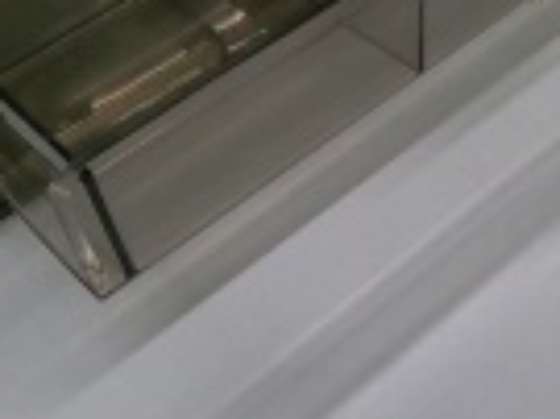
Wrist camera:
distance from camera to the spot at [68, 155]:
14.7 cm
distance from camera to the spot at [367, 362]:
18.0 cm
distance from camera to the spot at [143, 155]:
14.9 cm
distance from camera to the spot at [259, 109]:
16.2 cm
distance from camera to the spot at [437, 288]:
18.9 cm
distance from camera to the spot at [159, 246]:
16.5 cm
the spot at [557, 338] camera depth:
17.6 cm
